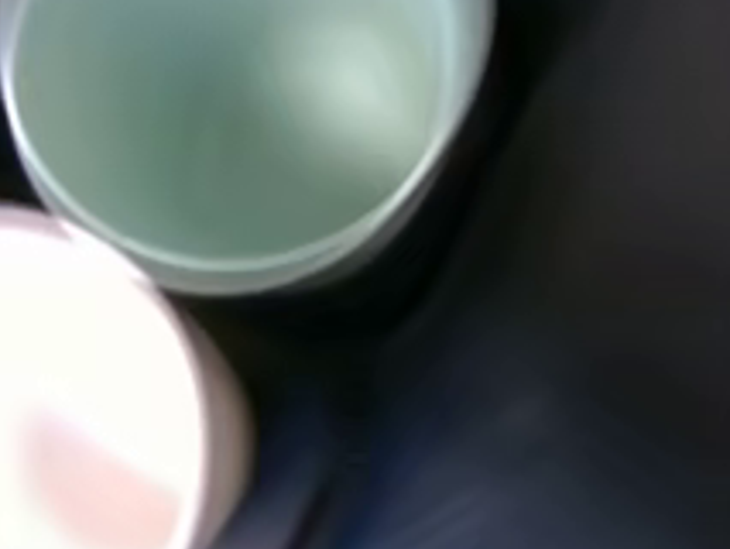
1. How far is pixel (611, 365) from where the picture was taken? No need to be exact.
26 centimetres
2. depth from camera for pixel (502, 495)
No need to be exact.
26 centimetres
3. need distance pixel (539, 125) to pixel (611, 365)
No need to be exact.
6 centimetres
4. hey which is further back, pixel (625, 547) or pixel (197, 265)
pixel (625, 547)
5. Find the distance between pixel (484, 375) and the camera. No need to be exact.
27 centimetres
